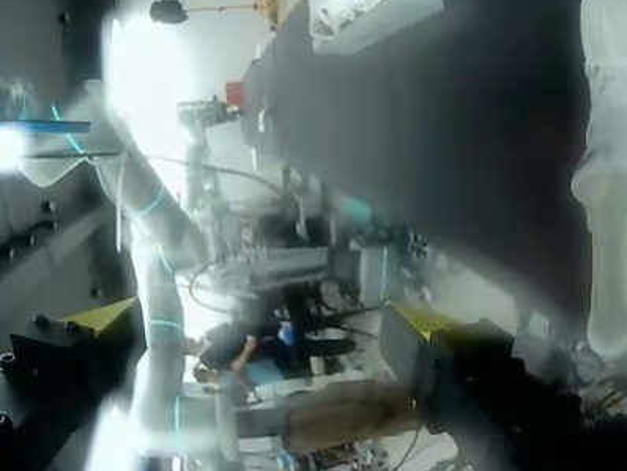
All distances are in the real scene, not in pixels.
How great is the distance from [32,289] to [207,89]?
3485 mm

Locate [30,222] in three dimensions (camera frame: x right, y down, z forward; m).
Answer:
(-2.998, -0.014, 2.624)

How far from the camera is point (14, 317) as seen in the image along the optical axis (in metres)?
2.141

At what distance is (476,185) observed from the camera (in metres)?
0.437

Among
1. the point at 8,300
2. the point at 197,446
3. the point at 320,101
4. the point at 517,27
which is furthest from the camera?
the point at 8,300

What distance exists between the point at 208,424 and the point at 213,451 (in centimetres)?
6.4

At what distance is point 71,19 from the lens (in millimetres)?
3160

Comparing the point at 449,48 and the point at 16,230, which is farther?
the point at 16,230

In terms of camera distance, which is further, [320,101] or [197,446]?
[320,101]

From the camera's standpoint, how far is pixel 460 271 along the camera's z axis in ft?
5.202

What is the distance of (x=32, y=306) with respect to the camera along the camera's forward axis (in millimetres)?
2461

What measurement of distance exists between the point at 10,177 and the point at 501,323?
13.339 ft

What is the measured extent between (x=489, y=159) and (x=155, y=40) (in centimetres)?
494.0

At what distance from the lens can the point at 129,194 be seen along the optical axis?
19.89 inches

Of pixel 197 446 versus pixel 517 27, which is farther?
pixel 197 446

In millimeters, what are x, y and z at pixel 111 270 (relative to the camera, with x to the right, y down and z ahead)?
(-3008, 619, 4348)

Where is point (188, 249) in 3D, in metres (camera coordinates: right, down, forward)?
(-0.267, 0.035, 0.680)

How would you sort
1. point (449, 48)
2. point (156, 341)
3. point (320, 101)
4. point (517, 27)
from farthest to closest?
point (320, 101) > point (156, 341) > point (449, 48) > point (517, 27)

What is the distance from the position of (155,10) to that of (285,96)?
3.635 meters

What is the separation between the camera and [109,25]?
11.389 ft

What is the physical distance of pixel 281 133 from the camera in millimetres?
1705

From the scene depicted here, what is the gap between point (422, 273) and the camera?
1913mm

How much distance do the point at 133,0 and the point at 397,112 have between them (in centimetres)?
508.9
